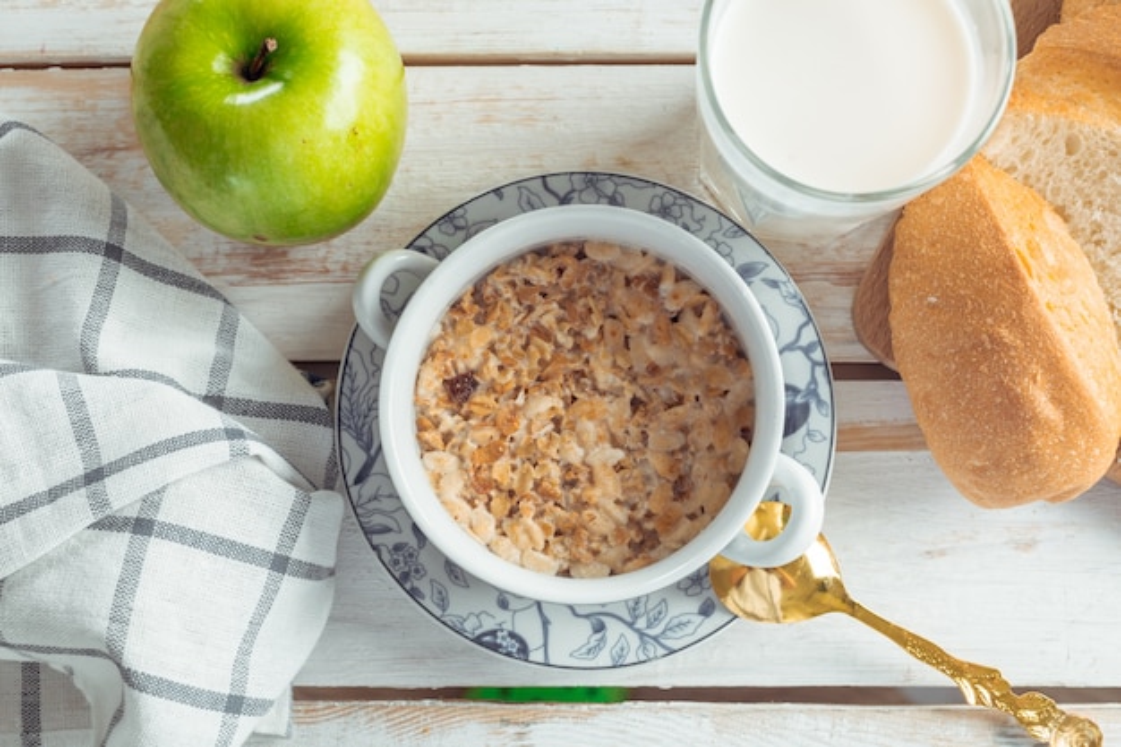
Question: In the real world, how wide is the floral patterned saucer, in cm? Roughly is fine.
Answer: 15cm

Question: Could you tell me whether the white ceramic bowl seen at x=500, y=251 would fit into a gap 30cm wide? (Y/N)
Answer: Y

Question: Edge to edge, how wide is the oatmeal porridge, in cm? Roughly is fine.
Answer: 10cm

